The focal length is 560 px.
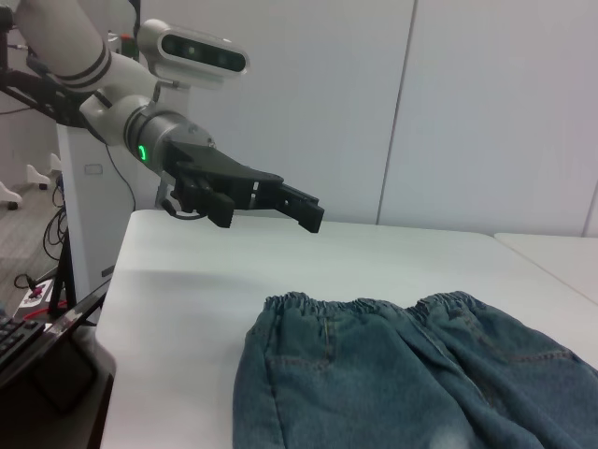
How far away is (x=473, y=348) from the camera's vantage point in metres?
0.526

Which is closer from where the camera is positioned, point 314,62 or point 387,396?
point 387,396

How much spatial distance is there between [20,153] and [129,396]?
3.055 m

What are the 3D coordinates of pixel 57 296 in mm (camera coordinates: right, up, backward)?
(-797, -229, -1837)

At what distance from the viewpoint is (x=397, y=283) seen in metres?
0.699

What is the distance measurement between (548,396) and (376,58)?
21.15 inches

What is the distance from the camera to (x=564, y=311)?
67.6 cm

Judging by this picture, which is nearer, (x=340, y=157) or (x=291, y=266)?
(x=291, y=266)

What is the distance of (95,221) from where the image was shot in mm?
1630

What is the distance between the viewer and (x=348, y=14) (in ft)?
2.632

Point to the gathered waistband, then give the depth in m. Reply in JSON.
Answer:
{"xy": [373, 307], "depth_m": 0.561}

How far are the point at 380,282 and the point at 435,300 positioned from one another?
0.125 m

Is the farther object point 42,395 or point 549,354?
point 42,395

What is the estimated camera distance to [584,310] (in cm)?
68.6

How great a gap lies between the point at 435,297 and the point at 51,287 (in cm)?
183.3

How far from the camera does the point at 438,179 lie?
3.024 ft

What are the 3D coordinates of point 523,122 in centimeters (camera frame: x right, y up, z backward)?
(34.4, 16.4, -90.0)

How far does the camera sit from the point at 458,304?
57.5 cm
